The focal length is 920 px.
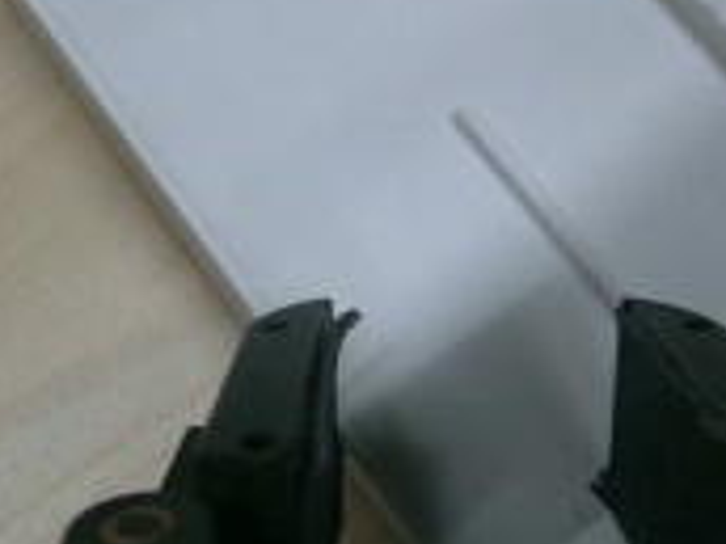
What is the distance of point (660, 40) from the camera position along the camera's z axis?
13.3 centimetres

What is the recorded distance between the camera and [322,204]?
120mm

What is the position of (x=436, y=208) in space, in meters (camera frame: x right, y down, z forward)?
(0.010, -0.008, 0.121)

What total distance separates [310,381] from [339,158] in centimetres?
4.8

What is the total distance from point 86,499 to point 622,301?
0.072 metres

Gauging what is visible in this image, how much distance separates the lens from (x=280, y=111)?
0.407ft

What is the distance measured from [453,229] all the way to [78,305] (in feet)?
0.168

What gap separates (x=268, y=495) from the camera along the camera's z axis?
6.9cm

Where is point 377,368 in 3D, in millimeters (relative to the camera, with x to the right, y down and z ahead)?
(2, 12, 113)

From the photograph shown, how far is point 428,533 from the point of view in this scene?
0.107 meters

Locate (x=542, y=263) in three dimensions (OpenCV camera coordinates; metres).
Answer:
(0.024, -0.001, 0.120)

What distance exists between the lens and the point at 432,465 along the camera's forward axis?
0.360 ft

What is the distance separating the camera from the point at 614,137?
128 millimetres

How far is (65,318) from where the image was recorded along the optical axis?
124mm

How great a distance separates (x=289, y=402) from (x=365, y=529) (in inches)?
1.82

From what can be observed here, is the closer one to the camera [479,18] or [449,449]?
[449,449]

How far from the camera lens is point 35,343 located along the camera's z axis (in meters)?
0.122

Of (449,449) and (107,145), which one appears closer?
(449,449)
